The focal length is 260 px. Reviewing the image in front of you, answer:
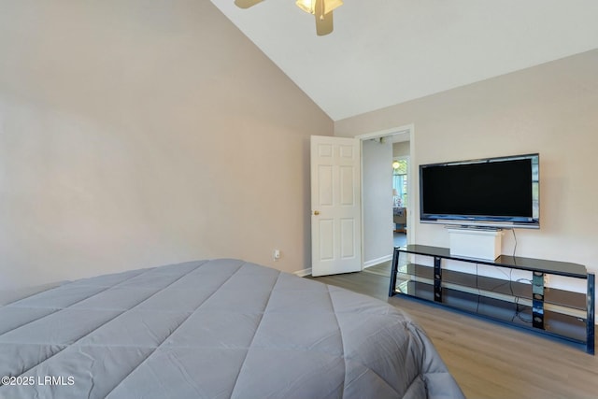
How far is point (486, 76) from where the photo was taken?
9.15 feet

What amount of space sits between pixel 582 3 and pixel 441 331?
2.85 metres

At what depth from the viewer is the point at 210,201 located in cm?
298

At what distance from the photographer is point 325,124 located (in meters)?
4.23

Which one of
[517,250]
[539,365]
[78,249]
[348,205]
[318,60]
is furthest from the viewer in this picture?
[348,205]

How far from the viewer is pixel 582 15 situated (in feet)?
6.94

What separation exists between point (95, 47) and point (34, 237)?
168 cm

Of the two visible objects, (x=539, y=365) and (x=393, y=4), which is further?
(x=393, y=4)

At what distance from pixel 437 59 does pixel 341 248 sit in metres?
2.62

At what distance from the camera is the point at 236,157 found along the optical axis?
3.19m

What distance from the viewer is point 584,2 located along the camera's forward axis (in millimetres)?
2045

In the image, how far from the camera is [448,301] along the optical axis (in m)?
2.72

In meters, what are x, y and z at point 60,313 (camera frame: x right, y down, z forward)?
(-0.91, 0.44, 1.00)

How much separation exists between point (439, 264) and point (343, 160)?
74.8 inches

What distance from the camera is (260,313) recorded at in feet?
3.40

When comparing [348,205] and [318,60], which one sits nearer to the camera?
[318,60]

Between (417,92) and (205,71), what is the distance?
8.37 ft

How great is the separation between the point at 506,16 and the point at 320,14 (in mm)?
1668

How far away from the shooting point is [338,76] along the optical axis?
11.4 feet

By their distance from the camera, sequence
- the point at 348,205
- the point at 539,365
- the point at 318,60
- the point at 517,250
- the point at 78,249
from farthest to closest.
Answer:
the point at 348,205 > the point at 318,60 > the point at 517,250 > the point at 78,249 > the point at 539,365

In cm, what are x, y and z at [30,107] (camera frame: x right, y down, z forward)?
(-210, -71, 205)

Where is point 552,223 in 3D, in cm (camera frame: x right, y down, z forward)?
(238, 23, 246)

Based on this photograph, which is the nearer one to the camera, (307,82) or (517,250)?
(517,250)
